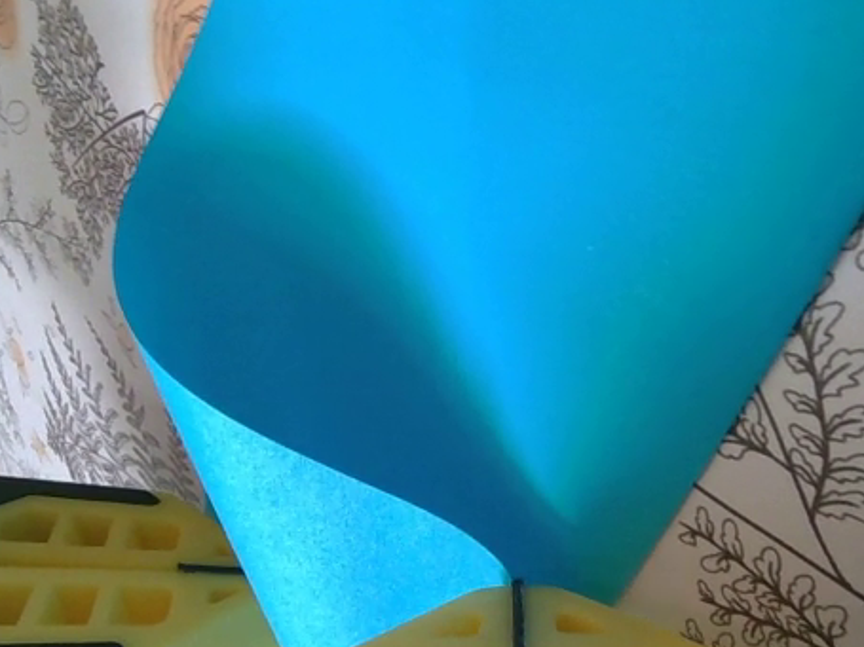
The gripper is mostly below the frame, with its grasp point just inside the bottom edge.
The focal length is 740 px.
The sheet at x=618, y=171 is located 2.3 inches from the end effector's fingertips.
